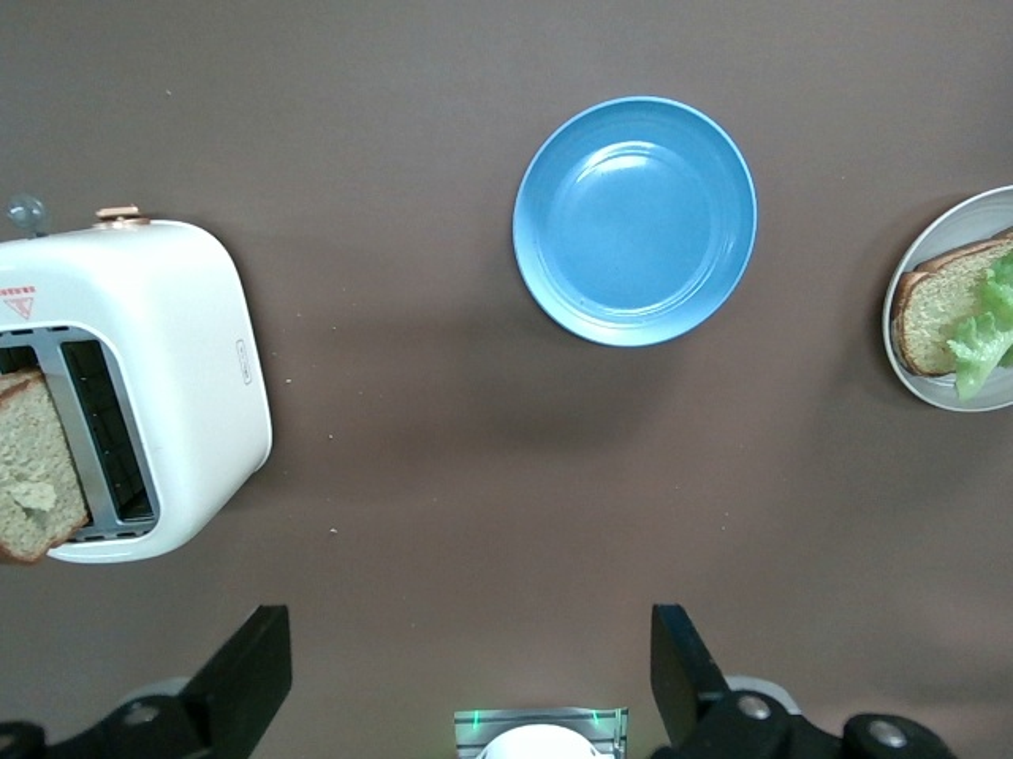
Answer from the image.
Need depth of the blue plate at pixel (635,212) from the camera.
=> Looks like 51.3 cm.
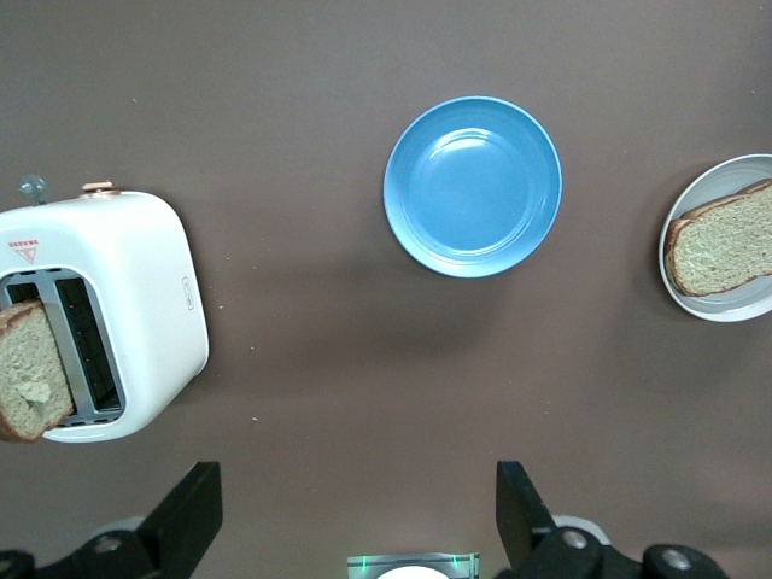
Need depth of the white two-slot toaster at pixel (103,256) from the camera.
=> Looks like 39.6 cm.
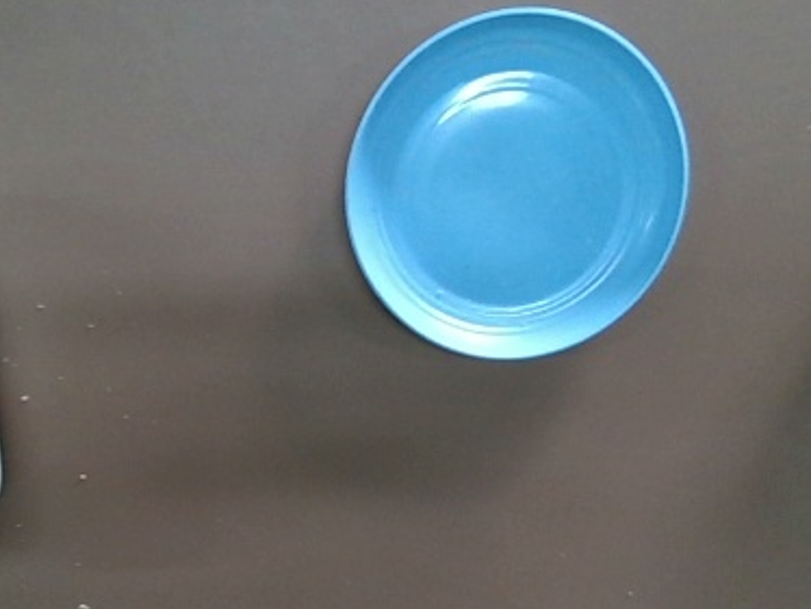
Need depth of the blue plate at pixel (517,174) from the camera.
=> Looks like 50.0 cm.
